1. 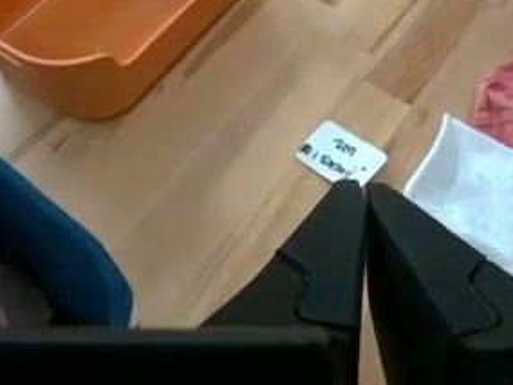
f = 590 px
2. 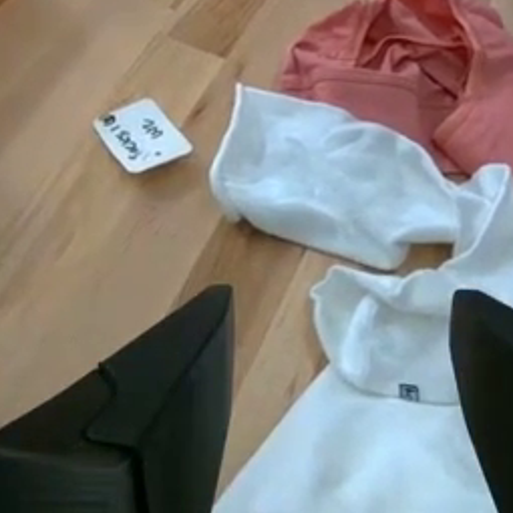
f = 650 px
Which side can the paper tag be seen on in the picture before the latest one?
right

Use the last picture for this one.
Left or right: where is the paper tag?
left

